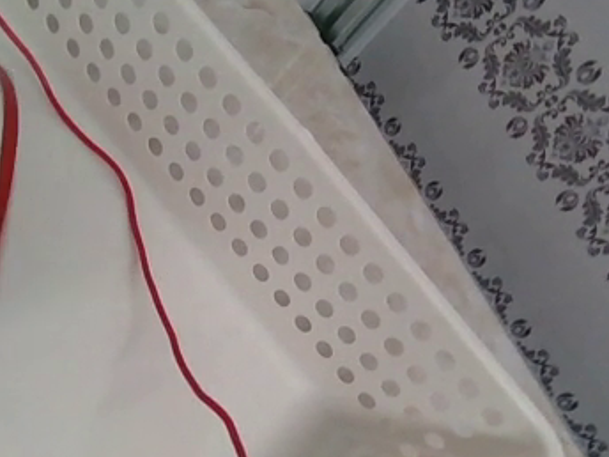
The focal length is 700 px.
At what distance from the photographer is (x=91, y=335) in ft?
0.862

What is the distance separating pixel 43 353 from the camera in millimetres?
247

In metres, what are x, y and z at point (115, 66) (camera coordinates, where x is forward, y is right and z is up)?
(0.303, -0.083, 0.071)

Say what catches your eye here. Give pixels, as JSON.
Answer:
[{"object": "lone red cable", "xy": [135, 229]}]

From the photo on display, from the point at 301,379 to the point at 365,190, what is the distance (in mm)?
152

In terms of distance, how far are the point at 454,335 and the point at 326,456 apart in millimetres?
78

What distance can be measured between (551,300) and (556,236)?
0.148ft

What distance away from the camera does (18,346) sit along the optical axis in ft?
0.797

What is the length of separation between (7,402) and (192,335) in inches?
3.31

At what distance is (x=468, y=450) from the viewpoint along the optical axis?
284mm

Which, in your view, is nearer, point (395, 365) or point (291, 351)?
point (395, 365)

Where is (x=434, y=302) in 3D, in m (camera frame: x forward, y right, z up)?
(0.272, 0.049, -0.029)

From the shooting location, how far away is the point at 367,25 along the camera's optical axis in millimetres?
539

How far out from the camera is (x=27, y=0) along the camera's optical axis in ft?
1.017

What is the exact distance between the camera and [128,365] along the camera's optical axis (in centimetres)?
26.6

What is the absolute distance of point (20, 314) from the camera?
0.250m

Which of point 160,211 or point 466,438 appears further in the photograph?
point 160,211

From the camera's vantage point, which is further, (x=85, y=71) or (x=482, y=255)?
(x=482, y=255)
